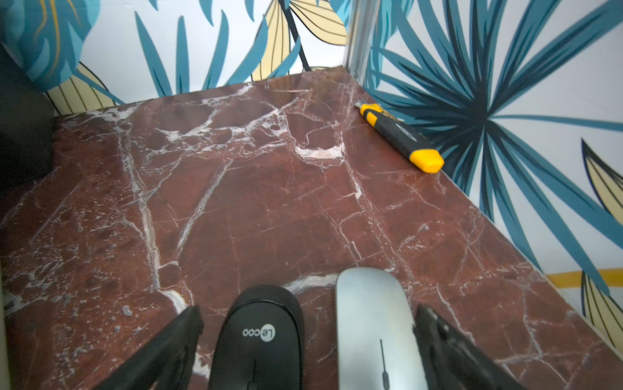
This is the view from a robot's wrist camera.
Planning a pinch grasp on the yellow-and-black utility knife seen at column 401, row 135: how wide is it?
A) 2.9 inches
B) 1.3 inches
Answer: B
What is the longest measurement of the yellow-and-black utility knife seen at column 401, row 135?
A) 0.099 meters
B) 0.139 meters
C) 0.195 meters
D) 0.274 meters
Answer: B
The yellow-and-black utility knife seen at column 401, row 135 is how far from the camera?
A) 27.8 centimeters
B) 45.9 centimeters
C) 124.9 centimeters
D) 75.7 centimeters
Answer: A
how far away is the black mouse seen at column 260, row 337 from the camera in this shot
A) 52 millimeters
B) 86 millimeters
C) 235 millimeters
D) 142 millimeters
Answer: D
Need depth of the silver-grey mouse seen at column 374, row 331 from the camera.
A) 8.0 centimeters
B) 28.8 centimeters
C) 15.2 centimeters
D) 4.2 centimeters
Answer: C
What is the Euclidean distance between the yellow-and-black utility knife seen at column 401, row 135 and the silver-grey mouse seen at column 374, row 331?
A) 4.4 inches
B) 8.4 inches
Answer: B
